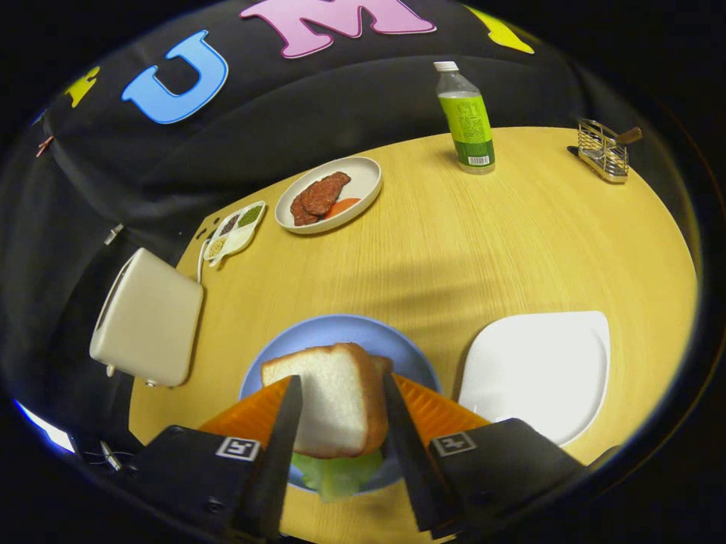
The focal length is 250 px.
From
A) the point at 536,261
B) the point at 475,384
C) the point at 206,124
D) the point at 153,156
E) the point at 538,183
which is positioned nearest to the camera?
the point at 475,384

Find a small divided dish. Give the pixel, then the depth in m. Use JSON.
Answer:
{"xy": [236, 230], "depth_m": 0.470}

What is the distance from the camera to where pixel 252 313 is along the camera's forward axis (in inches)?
12.64

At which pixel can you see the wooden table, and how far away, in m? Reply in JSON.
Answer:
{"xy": [494, 242], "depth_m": 0.258}

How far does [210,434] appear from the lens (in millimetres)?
58

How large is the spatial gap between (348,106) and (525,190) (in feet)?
1.398

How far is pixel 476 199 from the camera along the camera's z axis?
1.018ft

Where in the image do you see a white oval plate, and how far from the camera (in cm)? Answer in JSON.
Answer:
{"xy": [330, 195], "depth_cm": 39.4}

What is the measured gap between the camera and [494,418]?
146mm

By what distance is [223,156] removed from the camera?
1.734 feet

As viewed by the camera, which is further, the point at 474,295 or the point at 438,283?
the point at 438,283

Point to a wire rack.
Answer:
[602, 149]

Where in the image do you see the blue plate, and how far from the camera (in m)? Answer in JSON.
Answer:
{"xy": [336, 333], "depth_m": 0.245}

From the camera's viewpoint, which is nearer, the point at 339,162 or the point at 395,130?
the point at 339,162

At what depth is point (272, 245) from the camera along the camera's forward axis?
40.5 cm

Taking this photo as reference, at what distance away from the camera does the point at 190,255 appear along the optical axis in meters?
0.543

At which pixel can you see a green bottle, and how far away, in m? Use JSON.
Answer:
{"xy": [465, 117], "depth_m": 0.248}

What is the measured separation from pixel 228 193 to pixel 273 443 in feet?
2.549

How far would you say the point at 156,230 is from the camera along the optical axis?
71.6cm

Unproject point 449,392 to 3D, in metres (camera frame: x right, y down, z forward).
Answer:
(0.077, 0.117, 0.181)

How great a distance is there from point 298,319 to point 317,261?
0.102 meters

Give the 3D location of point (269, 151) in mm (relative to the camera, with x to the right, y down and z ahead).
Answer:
(-232, -361, 537)

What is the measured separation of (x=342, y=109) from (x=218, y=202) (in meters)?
0.509
